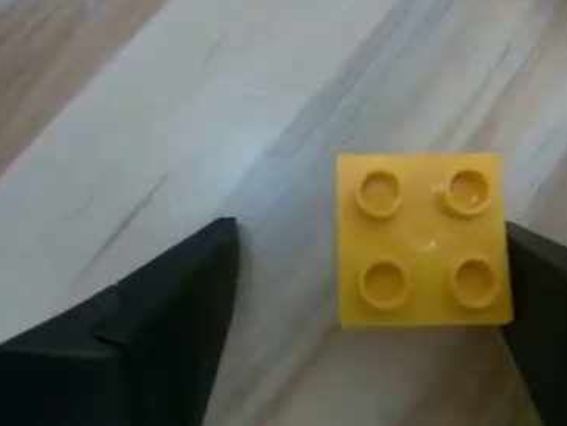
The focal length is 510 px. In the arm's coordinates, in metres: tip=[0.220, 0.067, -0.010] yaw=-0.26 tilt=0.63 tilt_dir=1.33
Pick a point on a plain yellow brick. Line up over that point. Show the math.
Plain yellow brick: at (424, 241)
Spot straight below the gripper: (366, 245)
Error right in the image ≈ 0.010 m
Error up in the image ≈ -0.002 m
Image right, in the arm's axes = (cos(yaw), sin(yaw)) = (cos(-0.26), sin(-0.26)) = (0.966, -0.257)
Image up, in the arm's axes = (-sin(yaw), cos(yaw)) = (0.257, 0.966)
Move = error right · image right + error up · image up = 0.010 · (0.966, -0.257) + (-0.002) · (0.257, 0.966) = (0.009, -0.005) m
Goal = tip + move = (0.220, 0.067) + (0.009, -0.005) = (0.229, 0.062) m
Length of the move = √(0.009² + (-0.005)²) = 0.010 m
Lined up to begin with (within 0.02 m)? 0.010 < 0.02, so yes
